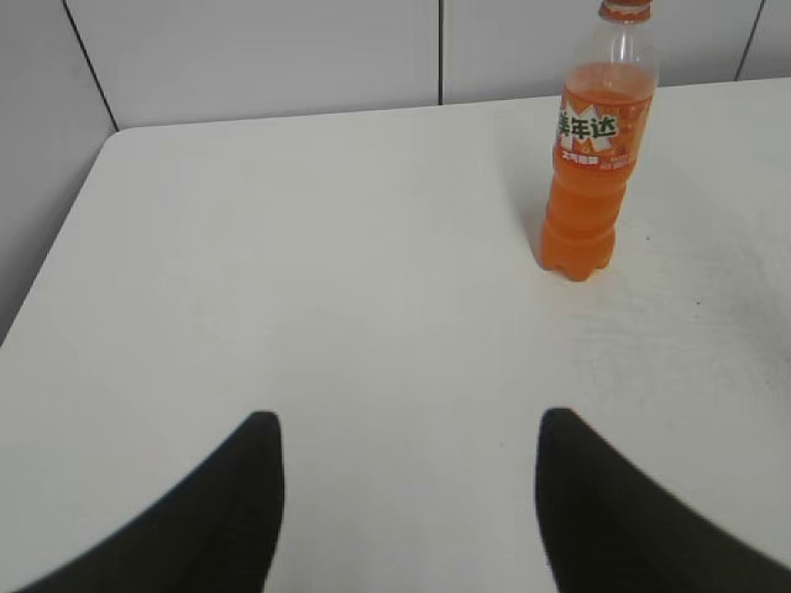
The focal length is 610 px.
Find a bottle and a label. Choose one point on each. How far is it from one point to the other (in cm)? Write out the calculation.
Bottle: at (613, 74), depth ≈ 39.6 cm
Label: at (600, 135), depth ≈ 41.7 cm
Offset in the image plane ≈ 3.4 cm
Depth offset = 41.7 − 39.6 = 2.1 cm
Distance = √(offset in the image plane² + depth offset²) = √(3.4² + 2.1²) = 4.0 cm
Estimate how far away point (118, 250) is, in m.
0.558
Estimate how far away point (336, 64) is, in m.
0.701
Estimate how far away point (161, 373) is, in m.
0.450
